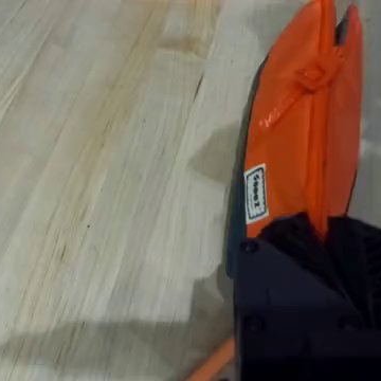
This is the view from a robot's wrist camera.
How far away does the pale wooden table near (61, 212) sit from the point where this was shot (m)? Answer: 0.286 meters.
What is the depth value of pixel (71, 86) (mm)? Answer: 330 millimeters.
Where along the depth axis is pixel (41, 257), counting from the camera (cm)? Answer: 27.2 centimeters.
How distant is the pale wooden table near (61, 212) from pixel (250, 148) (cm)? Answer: 14.3 centimeters.
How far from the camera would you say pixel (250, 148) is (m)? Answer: 0.243 meters.
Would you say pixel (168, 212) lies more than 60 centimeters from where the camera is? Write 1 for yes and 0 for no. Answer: 0
